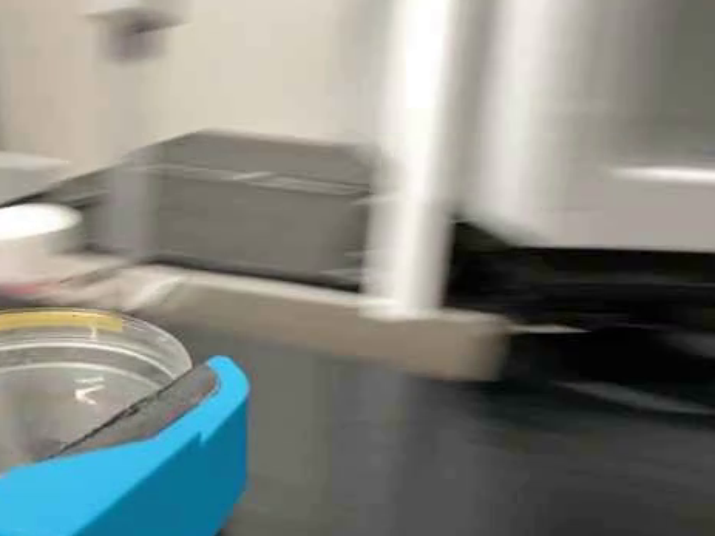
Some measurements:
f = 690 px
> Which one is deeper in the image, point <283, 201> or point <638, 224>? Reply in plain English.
Point <283, 201> sits farther back.
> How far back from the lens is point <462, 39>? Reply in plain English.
322 mm.
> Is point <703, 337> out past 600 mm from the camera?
No
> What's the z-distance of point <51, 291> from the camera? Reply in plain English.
Roughly 348 mm from the viewpoint.
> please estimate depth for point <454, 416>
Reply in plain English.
254 mm, roughly.
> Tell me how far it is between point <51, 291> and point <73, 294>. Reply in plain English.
Looks like 12 mm.
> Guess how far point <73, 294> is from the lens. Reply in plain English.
Roughly 357 mm from the viewpoint.
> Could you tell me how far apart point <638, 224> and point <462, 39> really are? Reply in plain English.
~114 mm
